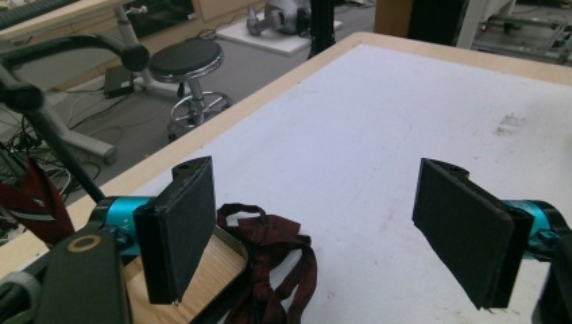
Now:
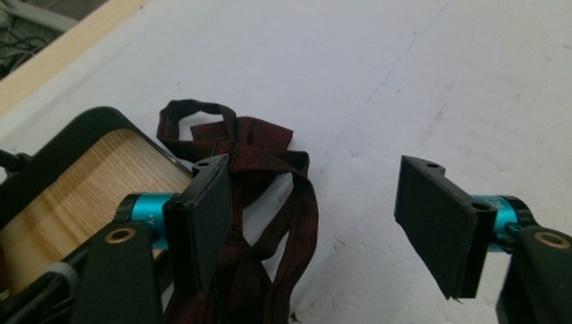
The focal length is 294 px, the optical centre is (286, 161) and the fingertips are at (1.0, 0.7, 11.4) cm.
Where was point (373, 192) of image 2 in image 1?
[351, 262]
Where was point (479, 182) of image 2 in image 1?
[416, 257]
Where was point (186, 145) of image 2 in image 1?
[237, 229]
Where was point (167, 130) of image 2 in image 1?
[221, 221]
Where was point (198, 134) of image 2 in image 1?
[243, 222]
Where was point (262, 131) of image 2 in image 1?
[281, 223]
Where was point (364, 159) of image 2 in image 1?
[345, 243]
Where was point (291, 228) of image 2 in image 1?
[300, 279]
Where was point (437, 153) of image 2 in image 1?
[390, 239]
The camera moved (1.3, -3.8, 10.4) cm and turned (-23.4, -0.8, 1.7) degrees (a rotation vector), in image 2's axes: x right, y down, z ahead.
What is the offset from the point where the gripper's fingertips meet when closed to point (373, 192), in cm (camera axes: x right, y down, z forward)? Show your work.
In image 1: (351, 262)
Lens distortion: small
Corrected for the turn = (351, 262) rotated by (23.4, 0.8, -1.7) degrees = (353, 136)
Shift in y = 136 - 192 = -56 px
Pixels from centre = 136 - 161 = -25 px
Depth = (focal length * move down - pixels from centre * move ahead) / shift = (294 * (-3.8) - (-25) * 10.4) / (-56) = (-1117.2 - (-260)) / (-56) = -857.2 / (-56) = 15.3 cm
Right of the camera = (x - centre x) * depth / focal length = (373 - 286) * 15.3 / 294 = 4.5 cm
Down from the camera = (y - centre y) * depth / focal length = (192 - 161) * 15.3 / 294 = 1.6 cm
From the fingertips = (right, down, depth) - fingertips = (4.5, 1.6, 15.3) - (1.0, 0.7, 11.4) = (3.5, 0.9, 3.9) cm
Between the fingers? no
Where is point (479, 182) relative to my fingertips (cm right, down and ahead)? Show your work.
In image 1: (416, 257)
Lens distortion: small
Corrected for the turn = (416, 257) rotated by (23.4, 0.8, -1.7) degrees = (416, 130)
Shift in x = 416 - 479 = -63 px
Pixels from centre = 416 - 286 = 130 px
Depth = (focal length * move right - pixels from centre * move ahead) / shift = (294 * 1.3 - 130 * 10.4) / (-63) = (382.2 - 1352) / (-63) = -969.8 / (-63) = 15.4 cm
Right of the camera = (x - centre x) * depth / focal length = (479 - 286) * 15.4 / 294 = 10.1 cm
Down from the camera = (y - centre y) * depth / focal length = (182 - 161) * 15.4 / 294 = 1.1 cm
From the fingertips = (right, down, depth) - fingertips = (10.1, 1.1, 15.4) - (1.0, 0.7, 11.4) = (9.1, 0.4, 4.0) cm
Between the fingers? no
